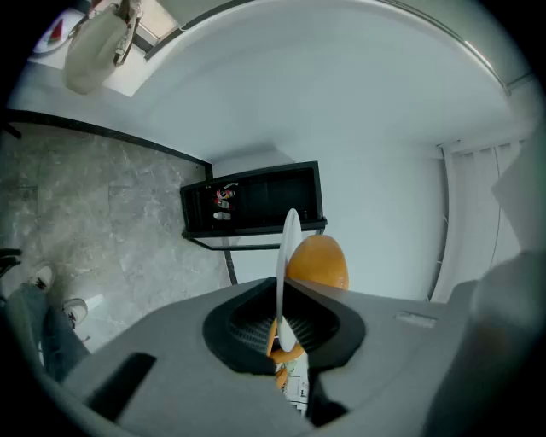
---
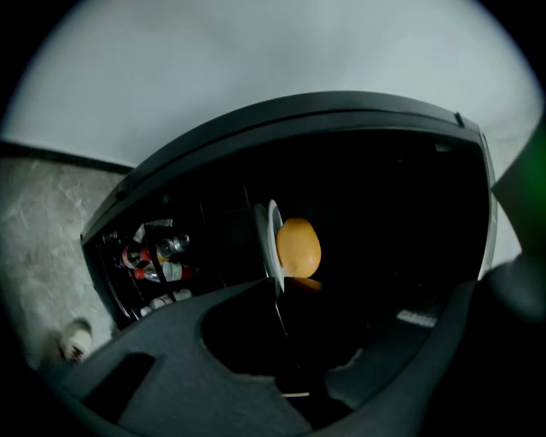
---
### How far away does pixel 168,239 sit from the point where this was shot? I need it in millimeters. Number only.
288

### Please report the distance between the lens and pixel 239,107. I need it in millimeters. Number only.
286

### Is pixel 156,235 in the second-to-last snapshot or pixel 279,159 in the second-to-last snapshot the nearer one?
pixel 156,235 in the second-to-last snapshot

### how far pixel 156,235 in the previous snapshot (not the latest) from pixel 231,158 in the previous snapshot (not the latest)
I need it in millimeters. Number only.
882

